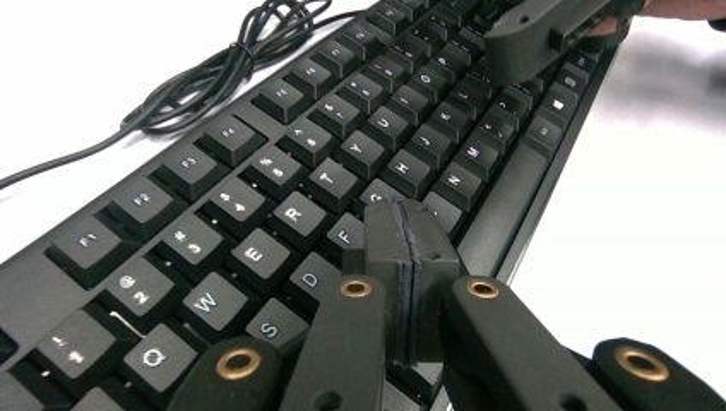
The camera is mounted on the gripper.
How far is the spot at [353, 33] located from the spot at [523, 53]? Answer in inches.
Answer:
3.3 inches
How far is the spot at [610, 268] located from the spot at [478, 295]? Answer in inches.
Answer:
5.1 inches
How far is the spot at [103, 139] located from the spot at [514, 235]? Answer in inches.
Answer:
6.8 inches
